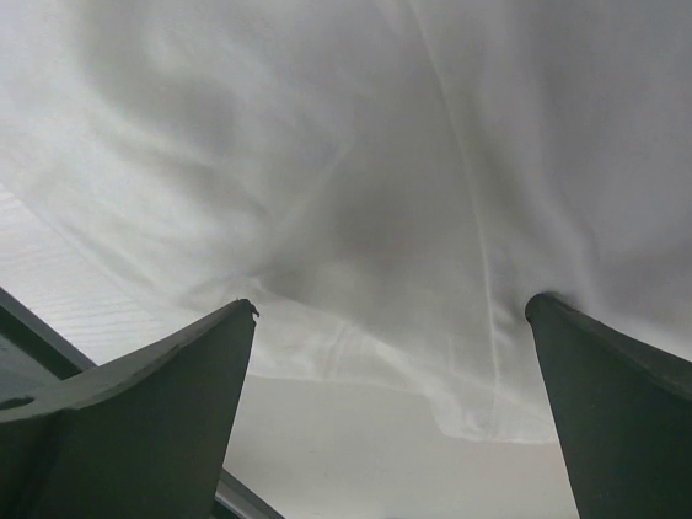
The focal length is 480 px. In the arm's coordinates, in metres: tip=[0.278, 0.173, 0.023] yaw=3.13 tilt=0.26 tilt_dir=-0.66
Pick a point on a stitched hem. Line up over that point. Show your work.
Stitched hem: at (492, 416)
Spot straight below the gripper: (397, 289)
Gap right in the picture ≈ 0.039 m
Gap up in the picture ≈ -0.064 m
Picture right, in the arm's axes = (cos(yaw), sin(yaw)) = (cos(3.13), sin(3.13)) = (-1.000, 0.012)
Picture up, in the arm's axes = (-sin(yaw), cos(yaw)) = (-0.012, -1.000)
Move = gap right × picture right + gap up × picture up = 0.039 × (-1.000, 0.012) + (-0.064) × (-0.012, -1.000) = (-0.038, 0.064) m
New position = tip + move = (0.278, 0.173) + (-0.038, 0.064) = (0.240, 0.237) m
Length of the move = √((-0.038)² + 0.064²) = 0.074 m
Lined up to begin with (within 0.02 m)? 0.074 ≥ 0.02, so no
